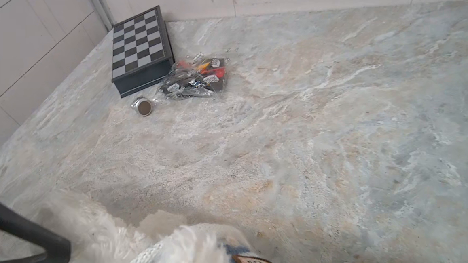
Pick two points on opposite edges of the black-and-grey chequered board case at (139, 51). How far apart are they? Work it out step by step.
Actual size ≈ 12.6 cm
Opposite edges: (112, 63), (168, 40)
Apparent size = √((168 - 112)² + (63 - 40)²) = 61 px
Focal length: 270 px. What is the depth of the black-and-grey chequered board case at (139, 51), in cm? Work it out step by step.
Distance = focal length × actual size / apparent size = 270 × 12.6 / 61 = 55.8 cm
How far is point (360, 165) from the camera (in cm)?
31.5
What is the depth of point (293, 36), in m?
0.499
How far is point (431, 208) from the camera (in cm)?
26.7
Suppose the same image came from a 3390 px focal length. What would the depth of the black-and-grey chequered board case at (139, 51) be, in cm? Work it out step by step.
Distance = focal length × actual size / apparent size = 3390 × 12.6 / 61 = 700.2 cm
